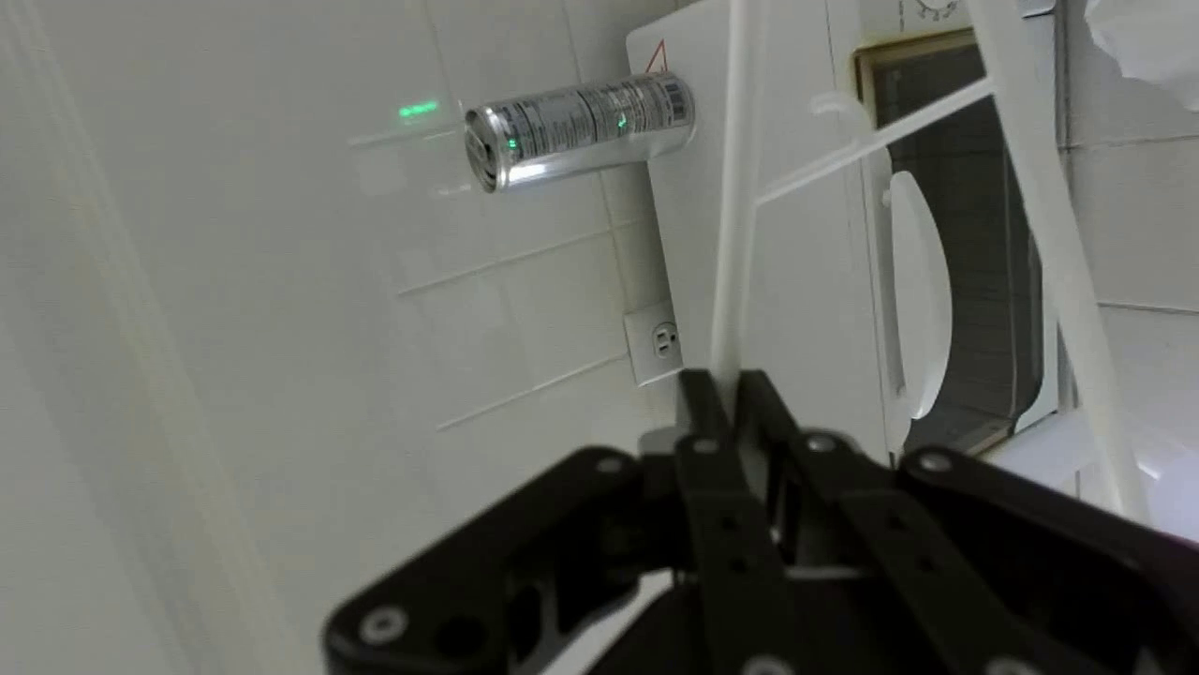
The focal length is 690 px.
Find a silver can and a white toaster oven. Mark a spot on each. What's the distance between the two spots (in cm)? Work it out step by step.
Silver can: pixel (581, 127), depth ≈ 45.3 cm
White toaster oven: pixel (806, 272), depth ≈ 45.2 cm
Gap across the image ≈ 17.6 cm
Depth gap = 45.3 − 45.2 = 0.1 cm
Total distance = √(gap across the image² + depth gap²) = √(17.6² + 0.1²) = 17.6 cm
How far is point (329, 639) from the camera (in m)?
0.081
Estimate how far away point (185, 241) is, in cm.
46.6
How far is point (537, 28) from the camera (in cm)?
55.1
